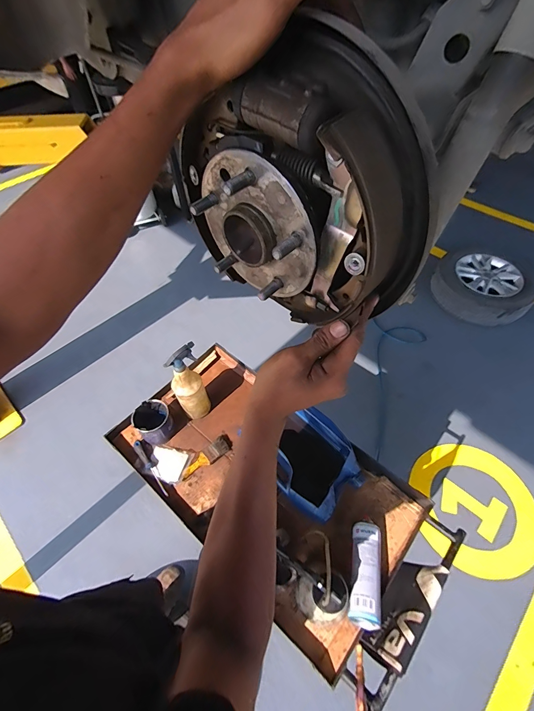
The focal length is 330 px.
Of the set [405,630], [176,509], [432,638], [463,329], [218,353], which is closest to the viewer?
[405,630]

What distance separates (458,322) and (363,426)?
0.942m

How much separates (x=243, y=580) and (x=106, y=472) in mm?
1823

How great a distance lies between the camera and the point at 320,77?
26.9 cm

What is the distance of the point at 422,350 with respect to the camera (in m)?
2.087

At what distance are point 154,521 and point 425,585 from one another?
1245mm

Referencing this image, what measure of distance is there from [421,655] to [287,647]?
23.36 inches

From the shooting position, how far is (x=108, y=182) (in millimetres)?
258

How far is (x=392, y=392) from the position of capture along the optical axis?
6.940 ft

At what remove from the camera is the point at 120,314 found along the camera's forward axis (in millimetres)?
2293

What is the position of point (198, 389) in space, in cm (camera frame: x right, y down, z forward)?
(-19.1, 9.4, 92.7)

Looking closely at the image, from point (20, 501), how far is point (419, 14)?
2356mm

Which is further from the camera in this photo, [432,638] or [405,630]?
[432,638]

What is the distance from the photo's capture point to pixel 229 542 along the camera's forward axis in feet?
1.192

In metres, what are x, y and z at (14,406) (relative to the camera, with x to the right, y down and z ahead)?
(-1.432, 0.287, 1.895)

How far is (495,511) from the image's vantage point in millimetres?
1576

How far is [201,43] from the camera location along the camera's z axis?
9.37 inches

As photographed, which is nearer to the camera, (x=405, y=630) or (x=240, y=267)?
(x=240, y=267)

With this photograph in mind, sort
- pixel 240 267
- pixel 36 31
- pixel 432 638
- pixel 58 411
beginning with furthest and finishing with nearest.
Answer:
pixel 58 411, pixel 432 638, pixel 36 31, pixel 240 267

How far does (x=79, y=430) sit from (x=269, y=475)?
1979 millimetres

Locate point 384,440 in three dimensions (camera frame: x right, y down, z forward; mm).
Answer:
(726, 530, 2071)

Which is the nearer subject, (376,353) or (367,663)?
(367,663)

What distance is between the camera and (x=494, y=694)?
4.116 ft
